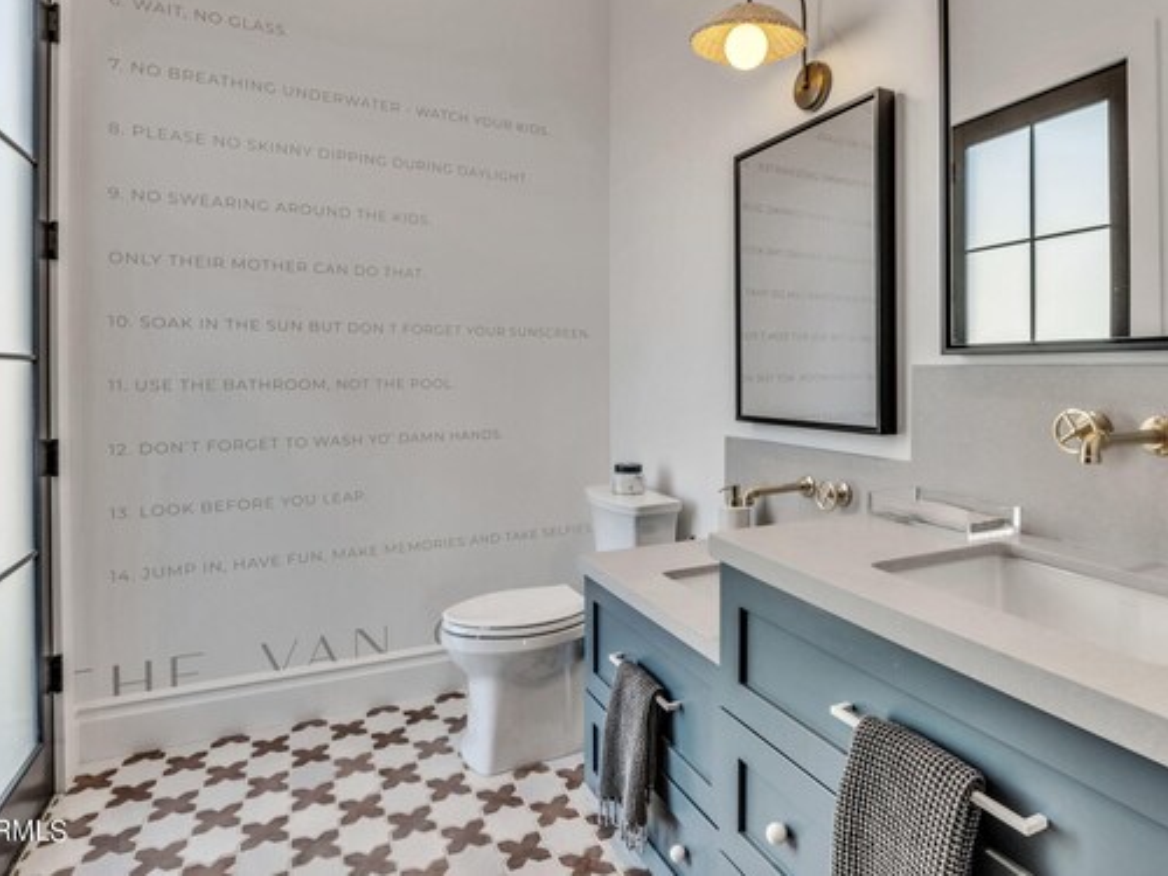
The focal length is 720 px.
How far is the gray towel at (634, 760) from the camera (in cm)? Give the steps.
Endpoints: (638, 663), (624, 839)
True size ≈ 37.2 cm
Apparent size = √((638 - 624)² + (839 - 663)²) = 177 px
Depth = focal length × true size / apparent size = 720 × 37.2 / 177 = 151.3 cm
